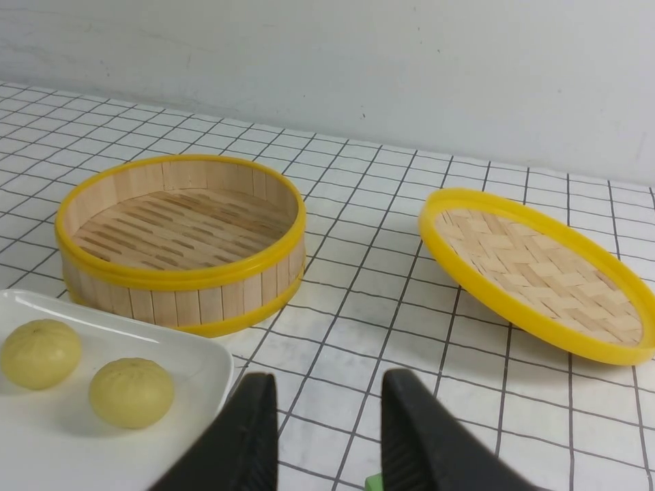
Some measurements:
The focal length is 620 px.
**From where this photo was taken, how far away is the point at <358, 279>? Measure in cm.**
approximately 58.5 centimetres

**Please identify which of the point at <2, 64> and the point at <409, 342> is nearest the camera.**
the point at <409, 342>

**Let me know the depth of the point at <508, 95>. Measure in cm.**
approximately 77.6 centimetres

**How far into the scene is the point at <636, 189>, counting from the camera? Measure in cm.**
approximately 77.0 centimetres

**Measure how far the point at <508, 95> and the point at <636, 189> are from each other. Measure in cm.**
approximately 19.1 centimetres

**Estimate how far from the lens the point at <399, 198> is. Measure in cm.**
approximately 72.7 centimetres

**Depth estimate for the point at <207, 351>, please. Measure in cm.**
approximately 46.2 centimetres

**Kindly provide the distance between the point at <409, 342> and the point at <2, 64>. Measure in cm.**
approximately 86.8 centimetres

